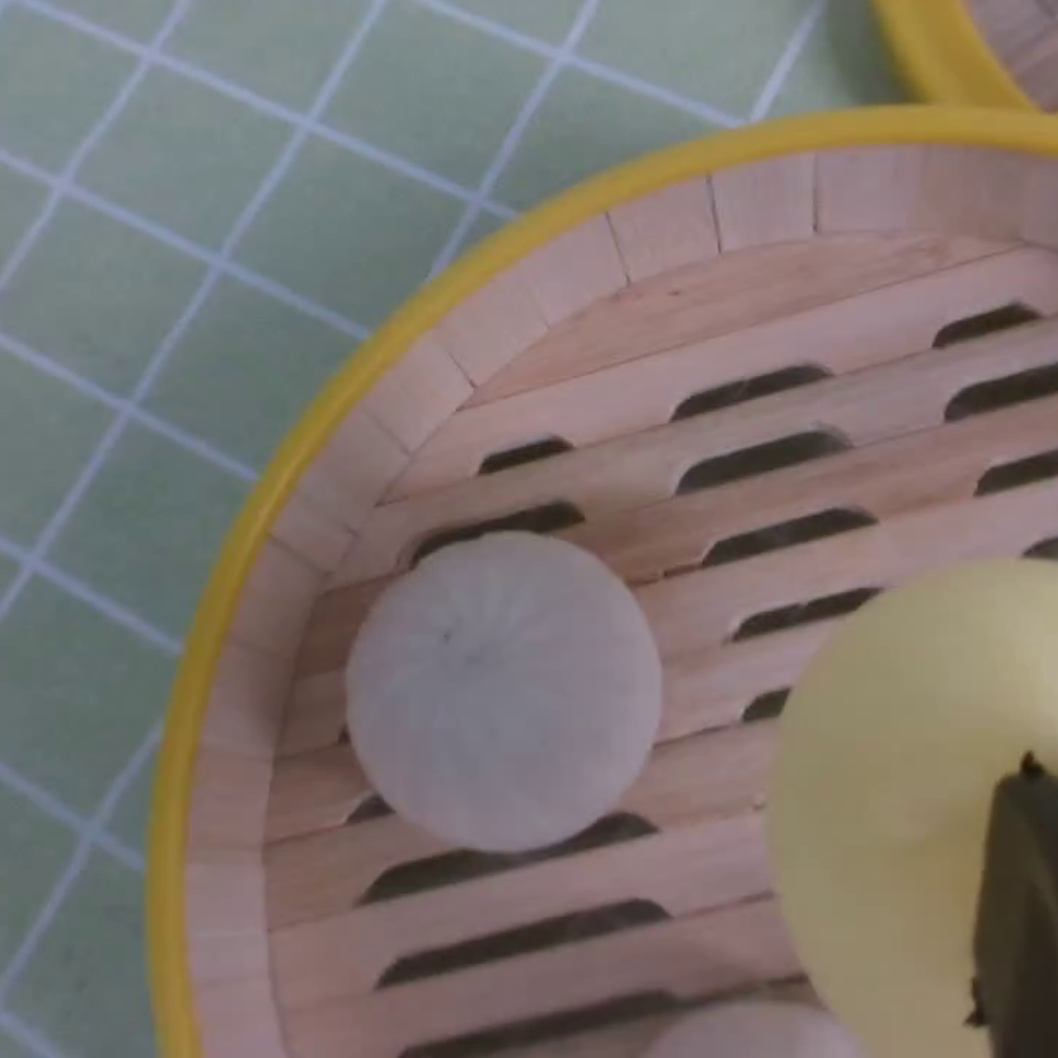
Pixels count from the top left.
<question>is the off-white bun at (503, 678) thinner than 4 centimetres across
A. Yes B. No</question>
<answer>B. No</answer>
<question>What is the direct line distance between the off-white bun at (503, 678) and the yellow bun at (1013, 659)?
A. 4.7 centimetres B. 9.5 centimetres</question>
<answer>B. 9.5 centimetres</answer>
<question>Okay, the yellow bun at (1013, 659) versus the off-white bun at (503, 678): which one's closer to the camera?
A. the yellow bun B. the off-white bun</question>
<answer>A. the yellow bun</answer>
